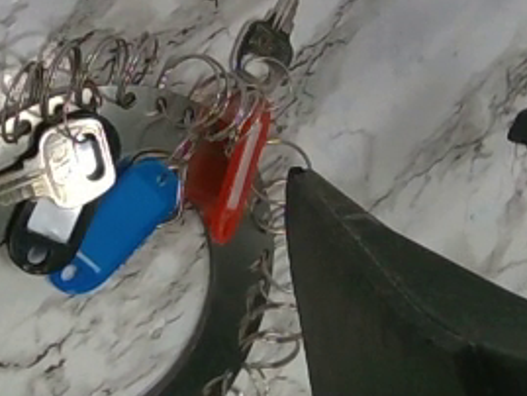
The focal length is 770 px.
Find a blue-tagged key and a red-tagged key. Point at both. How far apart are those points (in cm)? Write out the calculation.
Blue-tagged key: pixel (142, 200), depth ≈ 23.2 cm
Red-tagged key: pixel (220, 175), depth ≈ 25.1 cm
Offset in the image plane ≈ 2.6 cm
Depth offset = 25.1 − 23.2 = 1.9 cm
Distance = √(offset in the image plane² + depth offset²) = √(2.6² + 1.9²) = 3.2 cm
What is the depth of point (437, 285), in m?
0.089
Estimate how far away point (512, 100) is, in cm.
34.4
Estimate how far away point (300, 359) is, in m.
0.300
